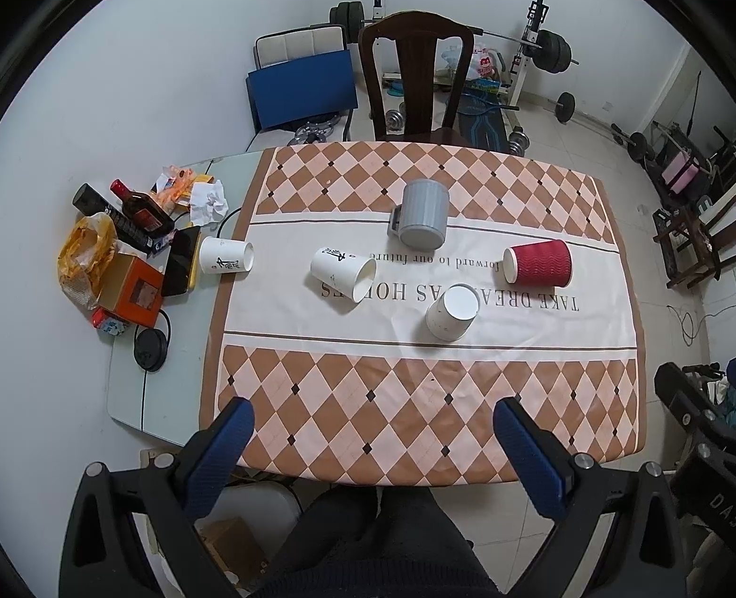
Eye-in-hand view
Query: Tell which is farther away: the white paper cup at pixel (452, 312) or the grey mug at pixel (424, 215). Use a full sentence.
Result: Comparing the grey mug at pixel (424, 215) and the white paper cup at pixel (452, 312), the more distant object is the grey mug.
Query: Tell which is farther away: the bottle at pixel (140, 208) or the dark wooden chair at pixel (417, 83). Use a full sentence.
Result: Comparing the dark wooden chair at pixel (417, 83) and the bottle at pixel (140, 208), the more distant object is the dark wooden chair.
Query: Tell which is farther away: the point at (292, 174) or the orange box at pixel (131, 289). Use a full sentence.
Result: Comparing the orange box at pixel (131, 289) and the point at (292, 174), the more distant object is the point at (292, 174).
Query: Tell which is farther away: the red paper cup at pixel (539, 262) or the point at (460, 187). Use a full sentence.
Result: Comparing the point at (460, 187) and the red paper cup at pixel (539, 262), the more distant object is the point at (460, 187).
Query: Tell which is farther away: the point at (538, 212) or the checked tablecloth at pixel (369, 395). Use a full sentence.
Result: Comparing the checked tablecloth at pixel (369, 395) and the point at (538, 212), the more distant object is the point at (538, 212).
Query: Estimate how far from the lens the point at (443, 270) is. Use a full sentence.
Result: The camera sees the point at (443, 270) at a depth of 49.0 centimeters.
